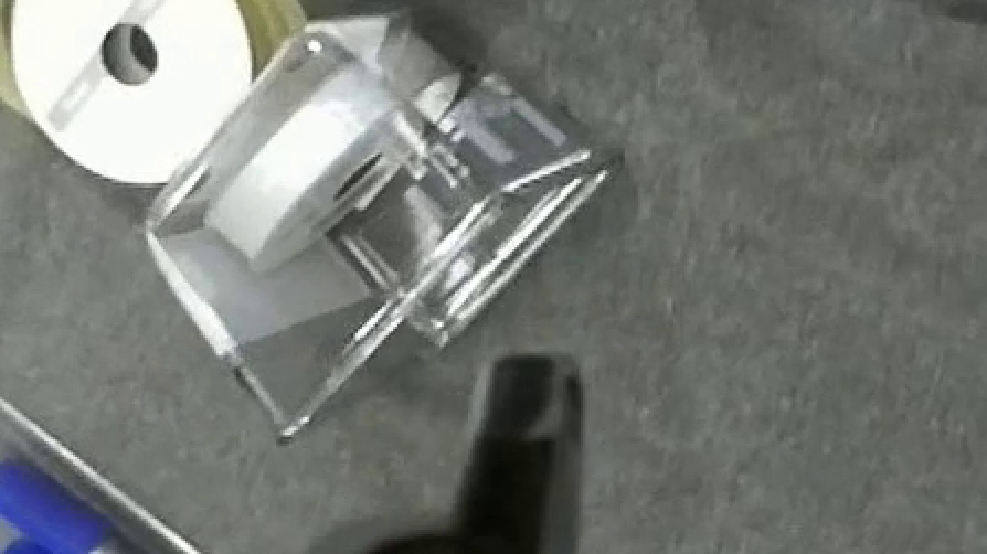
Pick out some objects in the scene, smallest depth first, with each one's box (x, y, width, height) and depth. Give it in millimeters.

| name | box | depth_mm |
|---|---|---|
| white round object | [205, 57, 197, 214] | 438 |
| clear tape dispenser | [144, 18, 470, 421] | 454 |

